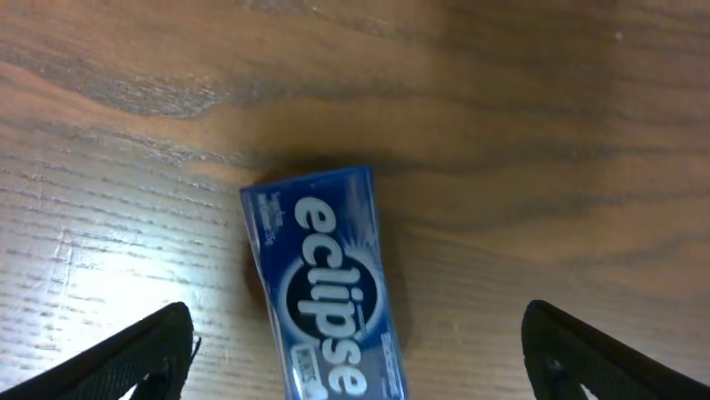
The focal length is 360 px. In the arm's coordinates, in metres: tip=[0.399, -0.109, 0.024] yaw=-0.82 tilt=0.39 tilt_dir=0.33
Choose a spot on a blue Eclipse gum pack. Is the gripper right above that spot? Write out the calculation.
Blue Eclipse gum pack: pixel (327, 291)
Where the gripper would land: (344, 313)
Gap right in the image: about -0.006 m
Gap up in the image: about 0.007 m
Image right, in the arm's axes = (cos(yaw), sin(yaw)) = (cos(-0.82), sin(-0.82)) = (0.682, -0.731)
Image up, in the arm's axes = (-sin(yaw), cos(yaw)) = (0.731, 0.682)
Move = gap right * image right + gap up * image up = -0.006 * (0.682, -0.731) + 0.007 * (0.731, 0.682) = (0.001, 0.009) m
Goal = tip + move = (0.399, -0.109) + (0.001, 0.009) = (0.400, -0.100) m
Distance to move = sqrt(0.001^2 + 0.009^2) = 0.009 m
Lined up (within 0.02 m)? 0.009 < 0.02, so yes
